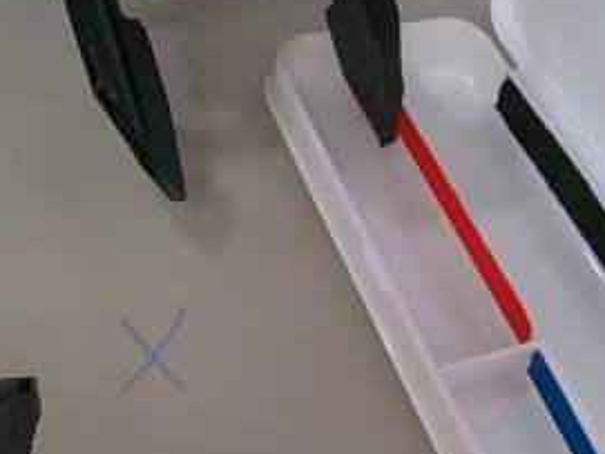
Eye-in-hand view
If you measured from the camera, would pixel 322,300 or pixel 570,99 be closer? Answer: pixel 322,300
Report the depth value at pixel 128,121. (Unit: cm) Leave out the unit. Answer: 26.6
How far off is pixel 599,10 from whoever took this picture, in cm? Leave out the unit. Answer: 31.6
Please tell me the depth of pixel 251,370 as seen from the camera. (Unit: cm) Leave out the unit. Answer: 26.0
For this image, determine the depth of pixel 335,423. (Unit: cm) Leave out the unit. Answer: 25.3
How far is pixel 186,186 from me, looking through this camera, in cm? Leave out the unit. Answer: 29.8
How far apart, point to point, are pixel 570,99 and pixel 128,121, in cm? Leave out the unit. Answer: 16.5
